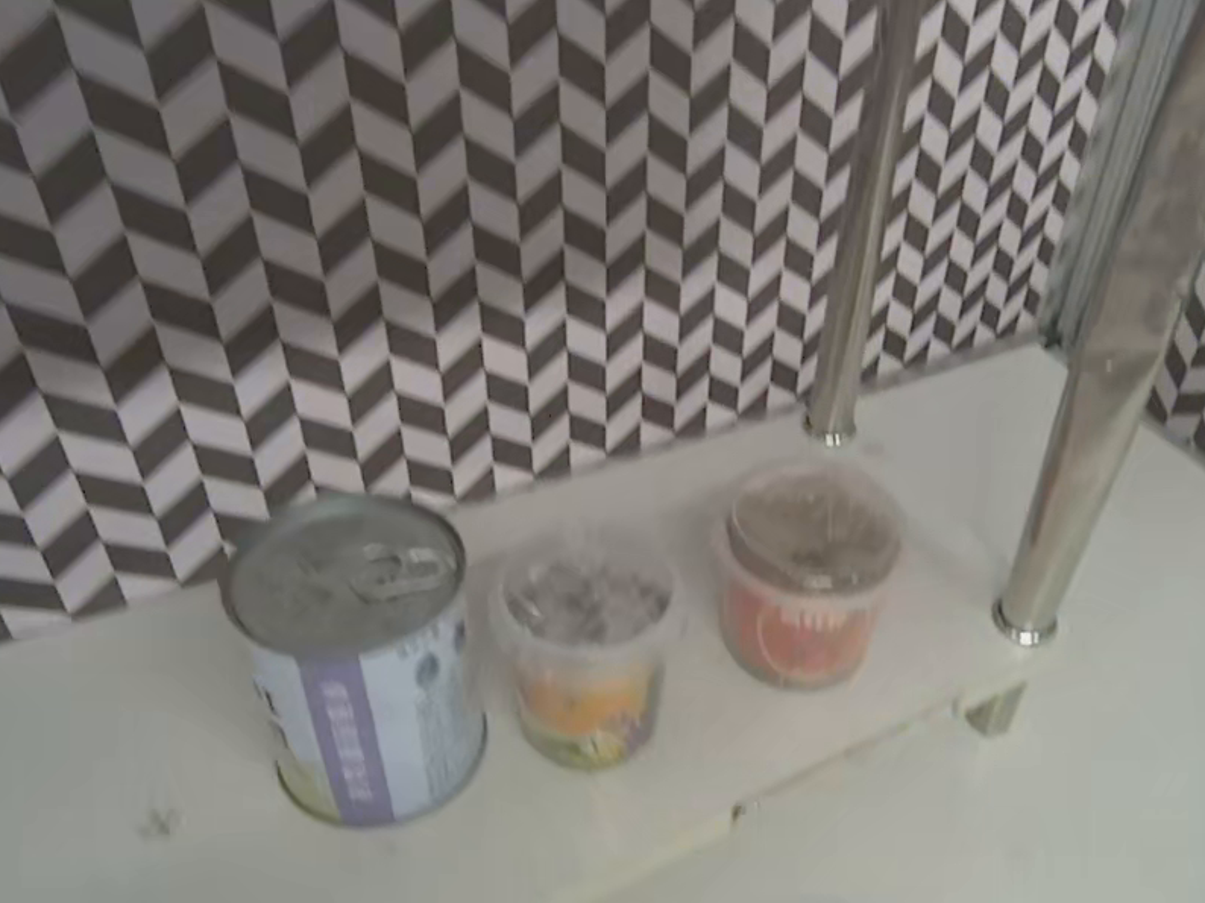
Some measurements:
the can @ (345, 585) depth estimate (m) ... 0.333
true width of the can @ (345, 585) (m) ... 0.067
